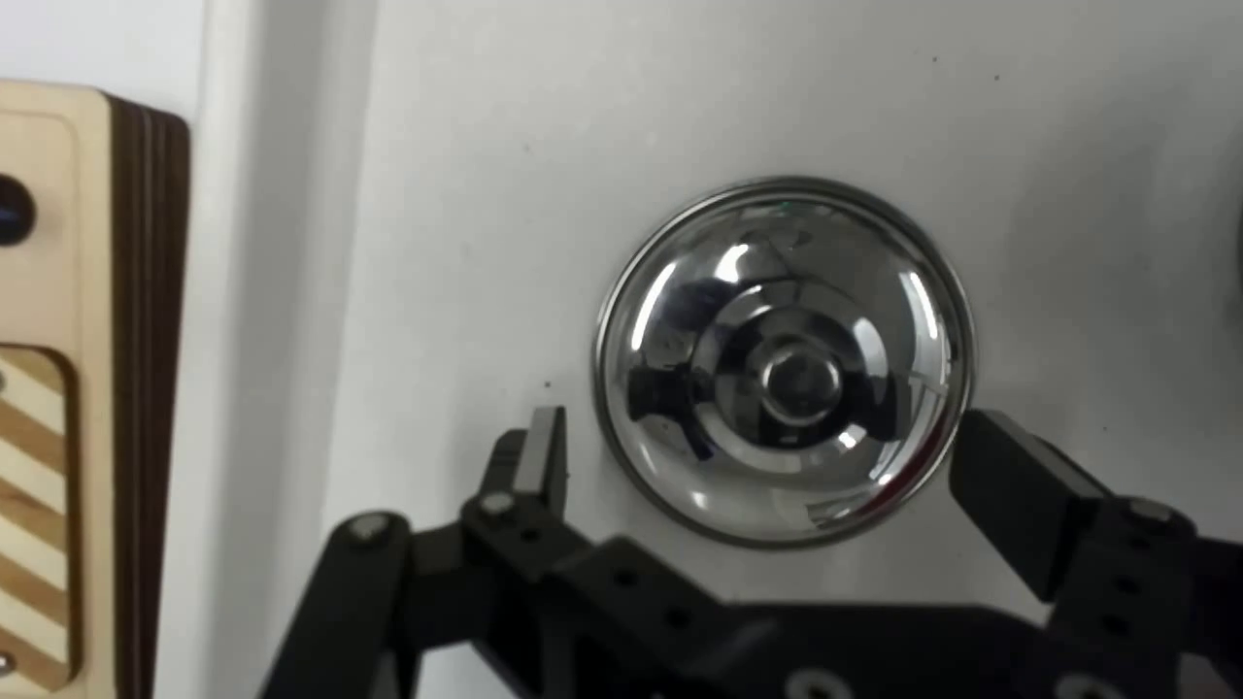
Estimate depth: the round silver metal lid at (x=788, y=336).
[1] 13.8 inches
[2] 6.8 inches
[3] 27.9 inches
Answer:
2
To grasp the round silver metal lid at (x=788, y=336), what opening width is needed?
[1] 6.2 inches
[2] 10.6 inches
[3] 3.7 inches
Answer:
3
